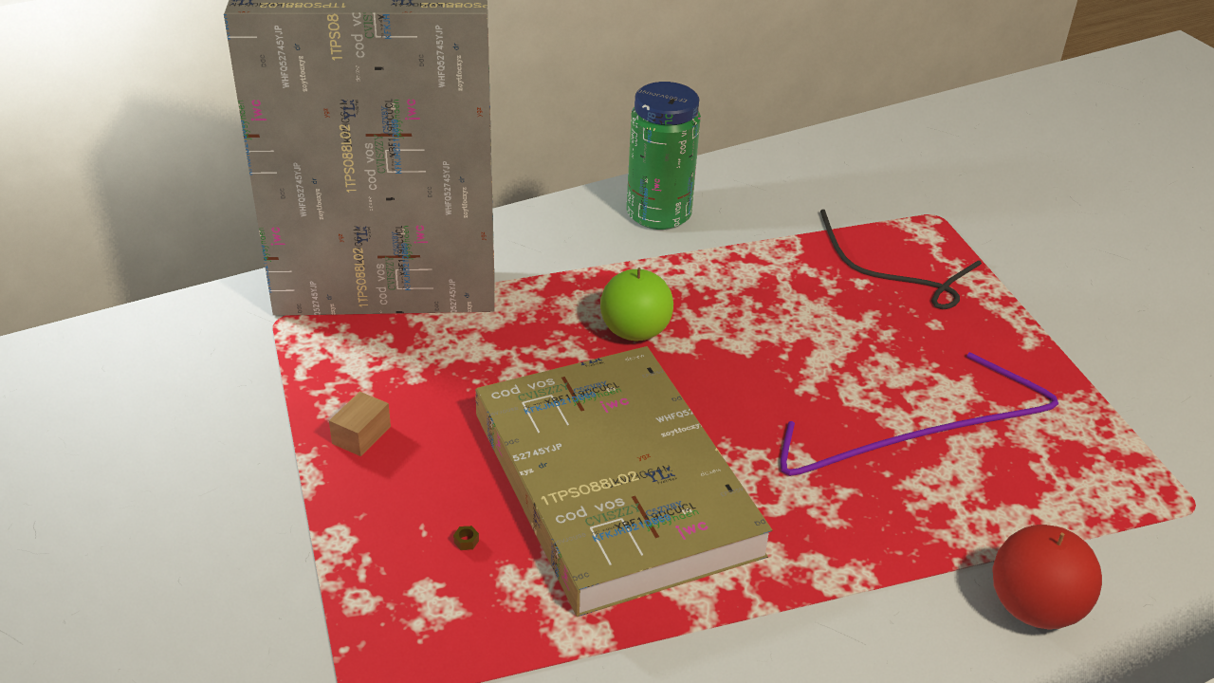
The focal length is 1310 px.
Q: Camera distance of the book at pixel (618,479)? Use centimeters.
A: 97.6 cm.
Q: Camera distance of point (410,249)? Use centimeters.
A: 112.2 cm.
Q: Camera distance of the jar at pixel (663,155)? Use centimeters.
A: 122.4 cm.
